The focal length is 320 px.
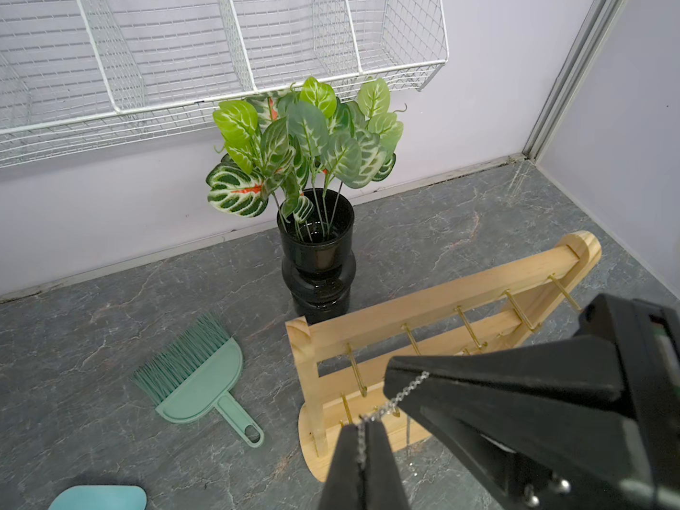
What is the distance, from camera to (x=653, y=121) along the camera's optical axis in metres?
0.56

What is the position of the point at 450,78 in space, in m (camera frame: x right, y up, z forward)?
(0.203, 0.301, 0.583)

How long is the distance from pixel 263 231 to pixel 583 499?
1.913ft

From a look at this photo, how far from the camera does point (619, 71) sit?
0.59 metres

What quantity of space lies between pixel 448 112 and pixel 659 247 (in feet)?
1.52

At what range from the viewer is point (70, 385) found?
1.480ft

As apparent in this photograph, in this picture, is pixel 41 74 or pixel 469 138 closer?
pixel 41 74

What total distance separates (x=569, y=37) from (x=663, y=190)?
326mm

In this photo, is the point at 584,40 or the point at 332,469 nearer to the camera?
the point at 332,469

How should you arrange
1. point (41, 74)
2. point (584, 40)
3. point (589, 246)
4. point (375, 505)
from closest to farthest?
point (375, 505) < point (589, 246) < point (41, 74) < point (584, 40)

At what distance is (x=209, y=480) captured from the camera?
0.38 meters

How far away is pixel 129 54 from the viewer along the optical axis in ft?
1.31

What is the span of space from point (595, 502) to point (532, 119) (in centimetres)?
83.3

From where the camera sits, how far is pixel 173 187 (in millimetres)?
535

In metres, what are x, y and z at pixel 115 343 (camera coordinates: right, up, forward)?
(-0.328, -0.122, 0.486)

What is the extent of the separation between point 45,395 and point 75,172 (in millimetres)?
286

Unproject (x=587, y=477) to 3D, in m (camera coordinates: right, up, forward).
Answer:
(0.067, -0.057, 0.084)

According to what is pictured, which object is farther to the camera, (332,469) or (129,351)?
(129,351)

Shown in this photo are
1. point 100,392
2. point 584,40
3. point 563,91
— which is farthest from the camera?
point 563,91

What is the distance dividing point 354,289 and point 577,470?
1.499 feet

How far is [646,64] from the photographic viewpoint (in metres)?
0.55

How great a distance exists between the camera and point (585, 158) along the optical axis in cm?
68.8

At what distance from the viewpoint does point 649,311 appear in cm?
11.6
